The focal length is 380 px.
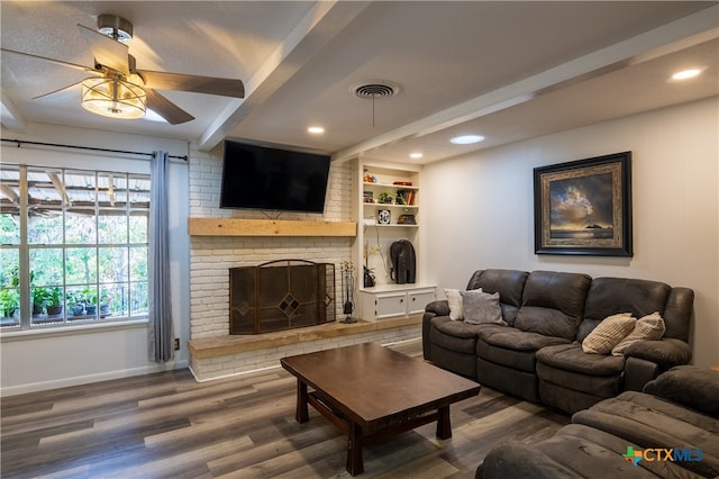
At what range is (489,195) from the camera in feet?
14.9

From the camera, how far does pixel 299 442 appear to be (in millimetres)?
2596

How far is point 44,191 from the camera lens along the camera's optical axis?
3.66 meters

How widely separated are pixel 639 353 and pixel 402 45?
2447mm

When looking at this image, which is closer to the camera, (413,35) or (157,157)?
(413,35)

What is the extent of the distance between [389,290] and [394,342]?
0.70 metres

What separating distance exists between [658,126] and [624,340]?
1.78 m

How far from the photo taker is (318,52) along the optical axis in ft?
6.88

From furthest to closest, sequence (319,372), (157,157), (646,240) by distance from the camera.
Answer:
(157,157) > (646,240) > (319,372)

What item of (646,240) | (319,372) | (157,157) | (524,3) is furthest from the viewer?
(157,157)

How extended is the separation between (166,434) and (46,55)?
255cm

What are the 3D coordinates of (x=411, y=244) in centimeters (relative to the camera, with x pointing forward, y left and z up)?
(551, -75, -7)

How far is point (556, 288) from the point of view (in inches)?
140

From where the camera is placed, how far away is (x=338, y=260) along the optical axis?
507 cm

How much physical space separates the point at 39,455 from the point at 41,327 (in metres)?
1.58

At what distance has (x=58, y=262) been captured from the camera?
3.71m

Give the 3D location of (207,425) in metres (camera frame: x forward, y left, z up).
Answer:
(2.84, 1.12, -1.37)

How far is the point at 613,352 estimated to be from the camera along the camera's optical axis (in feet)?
9.03

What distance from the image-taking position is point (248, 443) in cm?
258

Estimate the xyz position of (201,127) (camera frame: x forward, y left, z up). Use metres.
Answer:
(3.74, 1.54, 1.09)

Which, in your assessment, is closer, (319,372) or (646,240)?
(319,372)

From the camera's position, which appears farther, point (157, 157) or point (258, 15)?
point (157, 157)

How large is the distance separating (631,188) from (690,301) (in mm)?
1025
